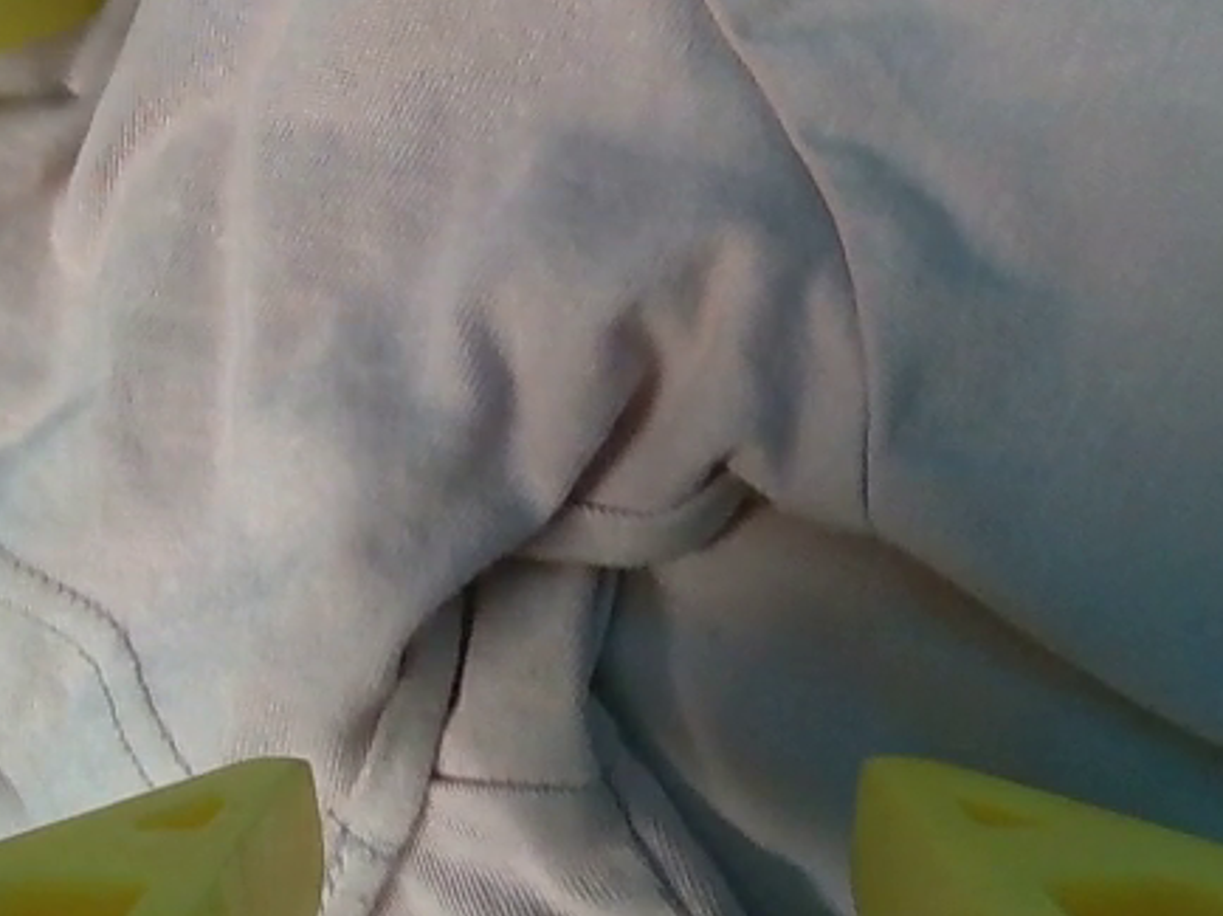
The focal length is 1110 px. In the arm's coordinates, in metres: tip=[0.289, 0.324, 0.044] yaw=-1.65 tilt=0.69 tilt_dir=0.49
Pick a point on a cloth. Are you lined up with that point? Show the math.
Cloth: at (697, 263)
Going straight down, the gripper lands at: (696, 747)
Offset right in the image ≈ 0.005 m
Offset up in the image ≈ 0.051 m
Image right, in the arm's axes = (cos(yaw), sin(yaw)) = (cos(-1.65), sin(-1.65)) = (-0.079, -0.997)
Image up, in the arm's axes = (-sin(yaw), cos(yaw)) = (0.997, -0.079)
Move = offset right × image right + offset up × image up = 0.005 × (-0.079, -0.997) + 0.051 × (0.997, -0.079) = (0.050, -0.009) m
Goal = tip + move = (0.289, 0.324) + (0.050, -0.009) = (0.339, 0.315) m
Distance to move = √(0.050² + (-0.009)²) = 0.051 m
Lined up (within 0.02 m)? 0.051 ≥ 0.02, so no
